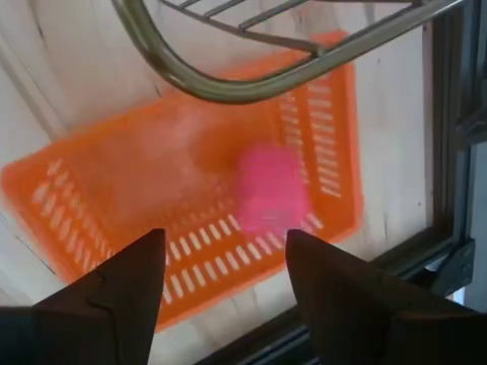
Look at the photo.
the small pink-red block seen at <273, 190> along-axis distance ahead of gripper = 8 cm
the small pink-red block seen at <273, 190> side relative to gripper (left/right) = right
